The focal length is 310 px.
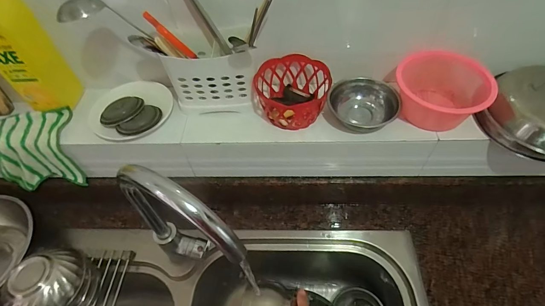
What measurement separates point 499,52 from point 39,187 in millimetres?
1232

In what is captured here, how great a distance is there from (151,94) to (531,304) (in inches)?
30.90

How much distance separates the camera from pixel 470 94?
1.822ft

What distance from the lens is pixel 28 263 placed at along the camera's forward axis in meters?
0.522

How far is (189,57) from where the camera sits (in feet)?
1.596

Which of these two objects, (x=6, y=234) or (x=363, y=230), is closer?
(x=363, y=230)

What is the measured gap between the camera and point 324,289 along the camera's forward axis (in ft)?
2.459

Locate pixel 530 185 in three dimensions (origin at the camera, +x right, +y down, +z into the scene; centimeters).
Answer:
(49.6, 6.2, 59.0)

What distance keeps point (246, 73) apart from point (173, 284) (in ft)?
1.428

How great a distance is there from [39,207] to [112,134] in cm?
28.8

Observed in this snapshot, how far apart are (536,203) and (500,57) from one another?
486 mm

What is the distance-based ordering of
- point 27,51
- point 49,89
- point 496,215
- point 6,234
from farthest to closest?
point 6,234 > point 496,215 > point 49,89 > point 27,51

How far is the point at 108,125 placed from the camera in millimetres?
552

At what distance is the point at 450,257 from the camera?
58.9cm

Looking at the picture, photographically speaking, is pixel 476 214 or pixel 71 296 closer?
pixel 71 296

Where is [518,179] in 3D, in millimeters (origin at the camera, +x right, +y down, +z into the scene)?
(468, 50, 584)

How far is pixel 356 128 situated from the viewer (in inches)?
21.36

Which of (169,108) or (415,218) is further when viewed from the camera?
(415,218)

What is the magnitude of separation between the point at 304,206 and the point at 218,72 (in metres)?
0.340

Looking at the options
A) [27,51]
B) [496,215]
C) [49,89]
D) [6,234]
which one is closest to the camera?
[27,51]

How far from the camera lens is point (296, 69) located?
0.589 m

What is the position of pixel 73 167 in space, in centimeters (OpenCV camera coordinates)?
(-38.4, 2.8, 59.3)

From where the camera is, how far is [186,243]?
567mm
